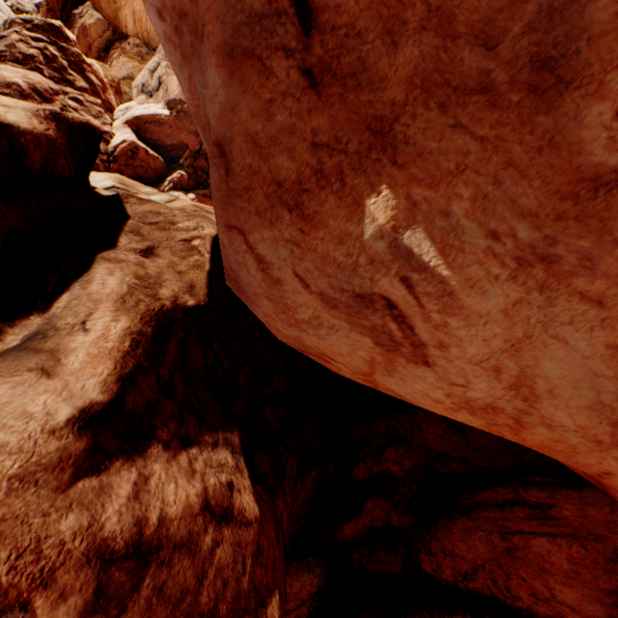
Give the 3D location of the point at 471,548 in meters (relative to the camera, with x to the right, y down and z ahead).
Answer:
(3.49, 5.14, 6.62)

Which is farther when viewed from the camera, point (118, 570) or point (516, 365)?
point (118, 570)

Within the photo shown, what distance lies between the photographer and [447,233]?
3059mm

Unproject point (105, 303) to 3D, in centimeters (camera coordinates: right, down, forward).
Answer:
(-343, -9, 522)

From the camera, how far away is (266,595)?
593cm

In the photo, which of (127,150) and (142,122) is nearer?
(127,150)

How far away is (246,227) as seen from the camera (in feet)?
14.9

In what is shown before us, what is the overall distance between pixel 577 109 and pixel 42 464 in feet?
21.8

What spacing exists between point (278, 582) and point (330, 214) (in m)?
7.55

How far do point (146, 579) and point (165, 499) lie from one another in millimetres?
905

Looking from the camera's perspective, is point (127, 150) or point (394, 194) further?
point (127, 150)

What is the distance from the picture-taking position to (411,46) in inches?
120

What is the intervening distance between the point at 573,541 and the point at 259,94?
31.8ft

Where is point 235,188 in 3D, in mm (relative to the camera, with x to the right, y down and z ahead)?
(-1101, -1792, 4605)

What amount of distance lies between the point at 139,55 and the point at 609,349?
159ft

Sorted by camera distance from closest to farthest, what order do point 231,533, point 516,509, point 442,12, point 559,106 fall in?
point 559,106 < point 442,12 < point 231,533 < point 516,509

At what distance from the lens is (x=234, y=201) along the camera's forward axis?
466 centimetres

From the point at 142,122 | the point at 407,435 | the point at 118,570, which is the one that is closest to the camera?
the point at 118,570

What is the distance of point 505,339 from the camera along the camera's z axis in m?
3.18

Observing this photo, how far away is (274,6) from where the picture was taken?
11.5 ft

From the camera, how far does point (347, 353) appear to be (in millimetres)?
4223

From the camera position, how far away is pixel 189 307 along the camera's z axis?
21.1ft

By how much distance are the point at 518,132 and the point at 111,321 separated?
589 centimetres
